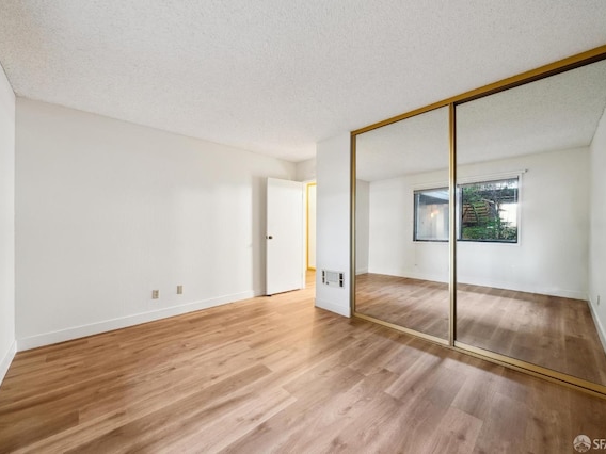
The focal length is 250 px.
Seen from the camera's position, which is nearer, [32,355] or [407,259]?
[32,355]

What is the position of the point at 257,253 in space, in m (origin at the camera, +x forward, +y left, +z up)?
(4.31, 0.77, -0.44)

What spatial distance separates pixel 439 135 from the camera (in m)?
2.73

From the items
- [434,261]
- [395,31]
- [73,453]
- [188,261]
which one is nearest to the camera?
[73,453]

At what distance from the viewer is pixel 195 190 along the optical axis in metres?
3.59

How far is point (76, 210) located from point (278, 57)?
2624 millimetres

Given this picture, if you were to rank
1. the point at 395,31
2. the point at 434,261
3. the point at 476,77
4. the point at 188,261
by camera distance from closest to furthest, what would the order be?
the point at 395,31, the point at 476,77, the point at 434,261, the point at 188,261

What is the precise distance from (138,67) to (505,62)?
2.84 meters

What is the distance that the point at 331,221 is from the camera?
362 cm

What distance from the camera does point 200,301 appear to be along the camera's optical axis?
142 inches

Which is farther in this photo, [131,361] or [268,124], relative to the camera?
[268,124]

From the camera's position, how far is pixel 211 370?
2.11 meters

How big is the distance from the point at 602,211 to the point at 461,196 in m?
0.96

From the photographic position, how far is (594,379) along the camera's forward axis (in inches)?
72.7

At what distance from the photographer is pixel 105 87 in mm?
2304

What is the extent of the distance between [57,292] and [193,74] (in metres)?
2.57

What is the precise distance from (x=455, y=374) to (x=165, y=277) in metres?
3.30

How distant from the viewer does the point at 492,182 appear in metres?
2.58

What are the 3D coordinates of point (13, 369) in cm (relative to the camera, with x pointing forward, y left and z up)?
(212, 239, -118)

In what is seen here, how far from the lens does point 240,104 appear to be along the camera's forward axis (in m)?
2.62

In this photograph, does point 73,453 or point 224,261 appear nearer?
point 73,453

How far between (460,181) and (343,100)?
1.42m

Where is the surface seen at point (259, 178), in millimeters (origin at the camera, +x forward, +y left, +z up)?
(4339, 734, 829)
